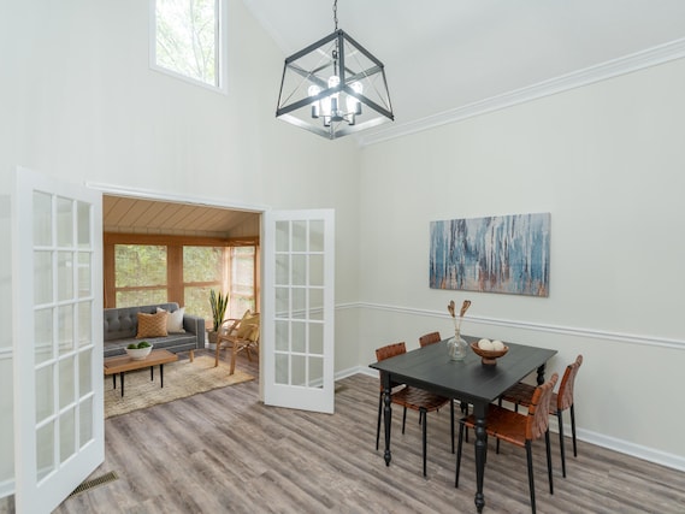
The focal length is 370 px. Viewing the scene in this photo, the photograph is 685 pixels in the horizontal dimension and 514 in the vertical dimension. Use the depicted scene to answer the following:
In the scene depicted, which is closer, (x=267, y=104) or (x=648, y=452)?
(x=648, y=452)

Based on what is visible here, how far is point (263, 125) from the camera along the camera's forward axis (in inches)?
149

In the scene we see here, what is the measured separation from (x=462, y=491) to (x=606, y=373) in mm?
1600

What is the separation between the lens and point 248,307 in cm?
695

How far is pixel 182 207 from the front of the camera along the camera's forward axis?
5.58 metres

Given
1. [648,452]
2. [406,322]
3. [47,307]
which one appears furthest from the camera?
[406,322]

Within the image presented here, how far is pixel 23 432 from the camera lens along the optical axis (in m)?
1.96

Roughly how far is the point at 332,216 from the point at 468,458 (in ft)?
7.81

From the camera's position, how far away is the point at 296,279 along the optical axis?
3887mm

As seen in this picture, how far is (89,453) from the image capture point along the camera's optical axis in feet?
8.56

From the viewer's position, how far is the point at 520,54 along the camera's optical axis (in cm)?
315

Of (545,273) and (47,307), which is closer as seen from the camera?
(47,307)

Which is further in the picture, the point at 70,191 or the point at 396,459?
the point at 396,459

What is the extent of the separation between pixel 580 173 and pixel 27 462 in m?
4.34

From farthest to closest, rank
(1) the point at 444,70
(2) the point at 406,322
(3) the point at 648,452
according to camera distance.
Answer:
1. (2) the point at 406,322
2. (1) the point at 444,70
3. (3) the point at 648,452

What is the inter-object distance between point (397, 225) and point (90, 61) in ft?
10.7

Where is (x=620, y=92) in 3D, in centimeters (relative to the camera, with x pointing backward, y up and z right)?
(-294, 132, 222)

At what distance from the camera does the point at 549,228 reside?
3276 mm

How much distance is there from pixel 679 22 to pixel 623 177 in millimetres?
1084

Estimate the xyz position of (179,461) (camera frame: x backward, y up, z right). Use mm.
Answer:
(-2798, -1574, -1251)

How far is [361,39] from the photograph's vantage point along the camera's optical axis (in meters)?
3.55

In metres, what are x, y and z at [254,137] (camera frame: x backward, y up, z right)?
(-3.72, 1.22, -0.90)

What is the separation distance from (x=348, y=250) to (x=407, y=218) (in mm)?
872
